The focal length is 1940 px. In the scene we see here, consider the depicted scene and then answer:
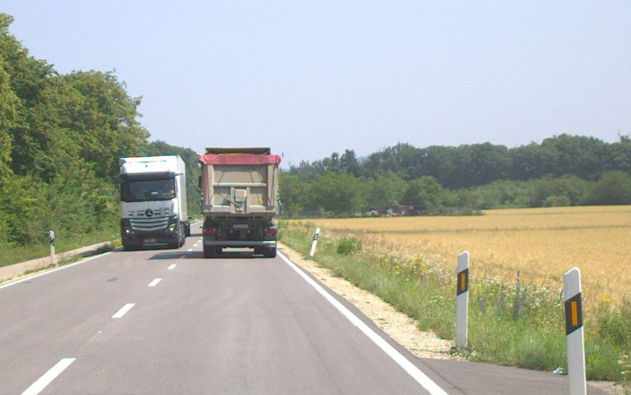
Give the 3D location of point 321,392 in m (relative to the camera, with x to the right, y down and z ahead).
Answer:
(0.05, 1.65, 16.48)

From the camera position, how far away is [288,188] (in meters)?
62.4

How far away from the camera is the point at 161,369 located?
18493mm

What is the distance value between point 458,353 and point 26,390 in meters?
6.11

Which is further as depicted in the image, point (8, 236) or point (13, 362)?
point (8, 236)

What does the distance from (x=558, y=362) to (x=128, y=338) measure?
18.0 ft

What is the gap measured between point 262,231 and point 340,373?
45003 mm

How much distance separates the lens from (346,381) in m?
17.3

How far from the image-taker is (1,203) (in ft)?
243

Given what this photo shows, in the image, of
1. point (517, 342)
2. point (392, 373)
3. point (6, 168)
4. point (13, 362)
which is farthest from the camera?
point (6, 168)

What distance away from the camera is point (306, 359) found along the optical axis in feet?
65.2

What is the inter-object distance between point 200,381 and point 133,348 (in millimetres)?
3912

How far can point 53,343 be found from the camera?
72.8ft

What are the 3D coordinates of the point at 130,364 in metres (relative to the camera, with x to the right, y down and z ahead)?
(-1.83, 1.64, 19.12)

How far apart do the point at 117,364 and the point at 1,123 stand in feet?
190

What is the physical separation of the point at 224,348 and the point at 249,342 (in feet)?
3.51

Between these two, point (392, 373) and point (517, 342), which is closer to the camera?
point (392, 373)

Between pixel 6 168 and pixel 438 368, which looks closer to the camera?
pixel 438 368

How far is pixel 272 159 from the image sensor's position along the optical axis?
6292cm

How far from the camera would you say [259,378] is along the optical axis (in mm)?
17596

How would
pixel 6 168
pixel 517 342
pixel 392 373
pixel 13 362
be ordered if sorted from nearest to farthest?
1. pixel 392 373
2. pixel 13 362
3. pixel 517 342
4. pixel 6 168

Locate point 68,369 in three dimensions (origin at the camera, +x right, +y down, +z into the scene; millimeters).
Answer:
(-2345, 1622, 18289)

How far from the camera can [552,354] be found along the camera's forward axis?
2012cm
